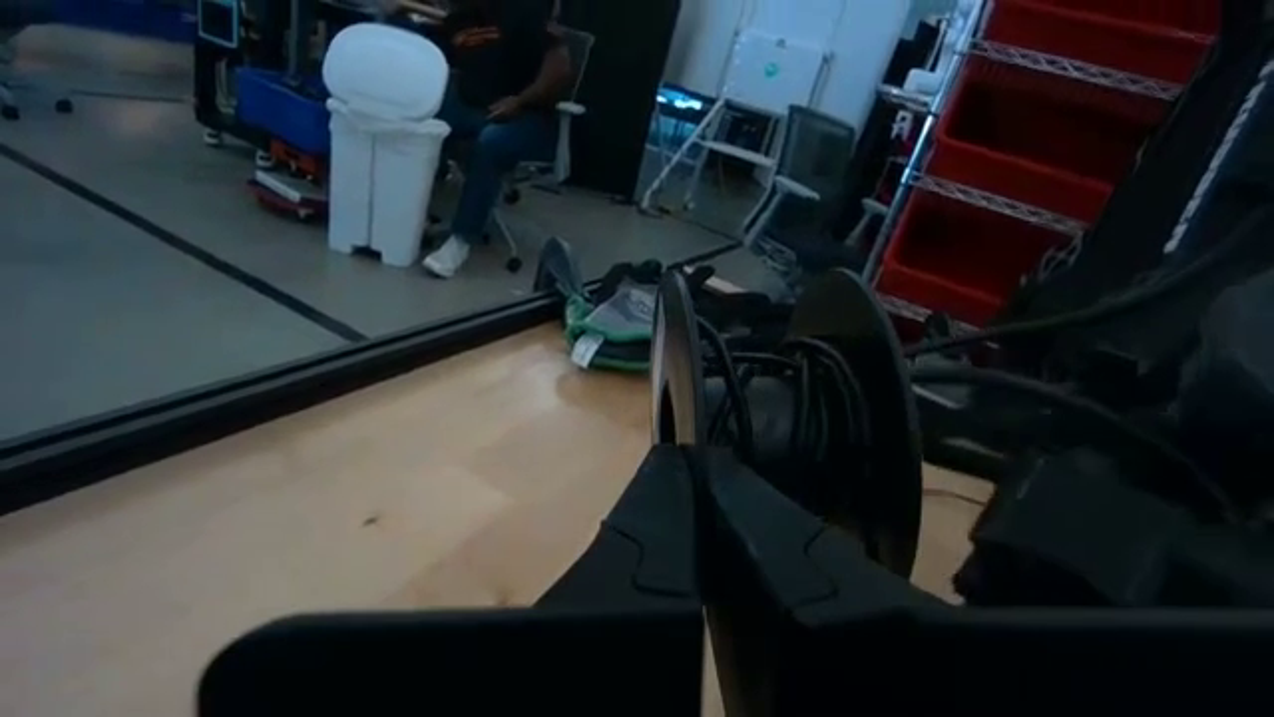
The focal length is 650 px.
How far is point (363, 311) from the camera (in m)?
2.245
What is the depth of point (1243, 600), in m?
0.157
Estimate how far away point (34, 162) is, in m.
2.707
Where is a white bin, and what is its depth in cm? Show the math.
Position in the image: (387, 130)
Edges: (331, 146), (443, 142)
Size in the image = sqrt((443 - 331)^2 + (146 - 142)^2) = 112 px
True size: about 43.1 cm
Depth = focal length * true size / size in the image = 650 * 43.1 / 112 = 250.1 cm
